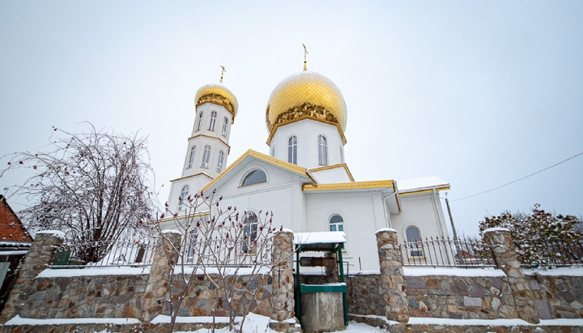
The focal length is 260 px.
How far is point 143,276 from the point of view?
269 inches

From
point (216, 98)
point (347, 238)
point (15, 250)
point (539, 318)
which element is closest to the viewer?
point (539, 318)

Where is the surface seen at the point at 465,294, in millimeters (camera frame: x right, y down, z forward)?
(4202, 3095, 6371)

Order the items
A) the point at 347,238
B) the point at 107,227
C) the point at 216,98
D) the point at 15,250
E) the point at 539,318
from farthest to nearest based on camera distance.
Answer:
the point at 216,98, the point at 347,238, the point at 107,227, the point at 15,250, the point at 539,318

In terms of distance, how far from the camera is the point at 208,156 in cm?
2223

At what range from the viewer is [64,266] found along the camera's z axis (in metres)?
7.21

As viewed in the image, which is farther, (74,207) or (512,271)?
(74,207)

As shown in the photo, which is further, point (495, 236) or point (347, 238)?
point (347, 238)

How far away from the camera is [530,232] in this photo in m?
7.66

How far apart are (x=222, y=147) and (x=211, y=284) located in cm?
1752

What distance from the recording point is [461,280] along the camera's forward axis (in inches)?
255

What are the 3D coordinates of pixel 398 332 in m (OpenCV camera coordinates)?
(2.50, 3.86, 6.12)

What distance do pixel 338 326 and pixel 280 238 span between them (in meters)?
2.61

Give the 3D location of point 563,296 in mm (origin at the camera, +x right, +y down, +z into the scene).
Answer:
(6004, 2881, 5820)

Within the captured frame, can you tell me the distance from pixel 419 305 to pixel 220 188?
10.2m

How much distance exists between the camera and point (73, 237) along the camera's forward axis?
8.52 m

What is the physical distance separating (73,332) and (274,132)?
520 inches

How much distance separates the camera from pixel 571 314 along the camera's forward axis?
566 cm

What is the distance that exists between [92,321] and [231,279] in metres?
3.44

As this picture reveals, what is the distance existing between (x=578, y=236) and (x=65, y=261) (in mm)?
13794

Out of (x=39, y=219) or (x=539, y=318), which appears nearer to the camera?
(x=539, y=318)

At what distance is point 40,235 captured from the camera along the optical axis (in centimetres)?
721

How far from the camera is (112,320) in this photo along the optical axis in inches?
251
